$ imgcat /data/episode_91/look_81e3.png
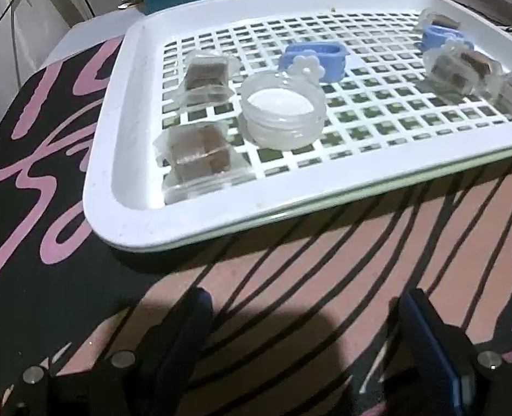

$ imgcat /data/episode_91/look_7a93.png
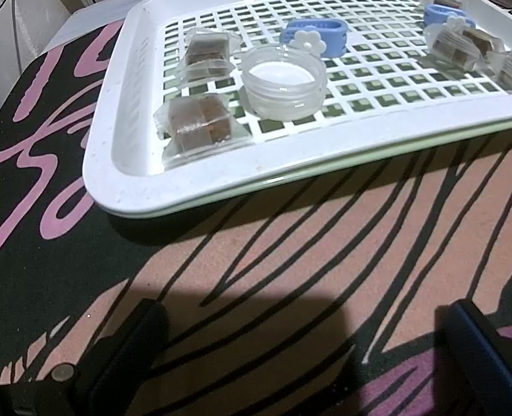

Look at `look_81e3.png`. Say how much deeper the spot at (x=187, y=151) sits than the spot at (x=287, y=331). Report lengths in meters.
0.024 m

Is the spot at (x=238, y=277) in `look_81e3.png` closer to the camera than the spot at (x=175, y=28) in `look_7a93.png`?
yes

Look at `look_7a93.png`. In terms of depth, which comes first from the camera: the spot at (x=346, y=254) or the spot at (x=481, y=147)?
the spot at (x=346, y=254)

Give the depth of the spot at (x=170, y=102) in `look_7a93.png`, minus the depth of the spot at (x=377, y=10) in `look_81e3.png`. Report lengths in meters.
-0.139 m

